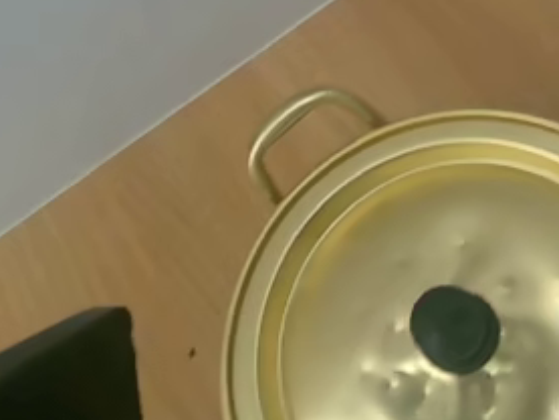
Between the spot at <69, 196> and the spot at <449, 77>, which is at greater depth? Answer: the spot at <69, 196>
Tell me if the spot at <515, 316> is beyond 60 centimetres from the camera. Answer: no
What distance separates the spot at <449, 287> from the camera? No need to be exact. Don't use digits. Answer: twenty-four centimetres
